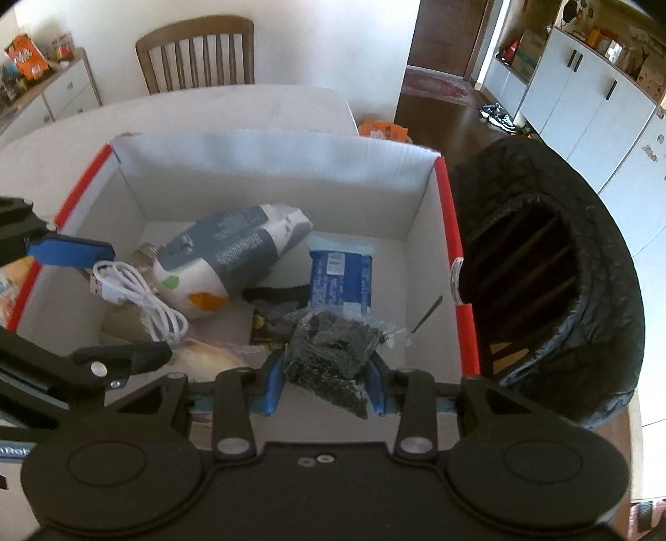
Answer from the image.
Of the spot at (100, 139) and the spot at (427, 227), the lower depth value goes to the spot at (427, 227).
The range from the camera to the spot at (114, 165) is 21 centimetres.
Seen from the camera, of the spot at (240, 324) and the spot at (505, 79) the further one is the spot at (505, 79).
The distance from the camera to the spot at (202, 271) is 18 centimetres.
